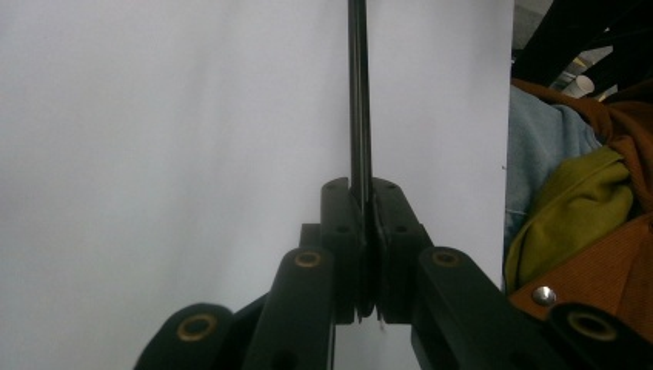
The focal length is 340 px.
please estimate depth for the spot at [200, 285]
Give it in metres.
The camera is 0.146 metres from the spot at [200, 285].
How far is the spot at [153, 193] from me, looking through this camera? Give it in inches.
I'd estimate 6.1 inches.
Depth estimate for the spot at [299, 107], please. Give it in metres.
Close to 0.193 metres.
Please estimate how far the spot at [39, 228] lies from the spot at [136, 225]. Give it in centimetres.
My estimate is 3.7 centimetres.
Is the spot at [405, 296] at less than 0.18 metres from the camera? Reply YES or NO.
YES
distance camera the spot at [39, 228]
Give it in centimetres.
13.9 centimetres.
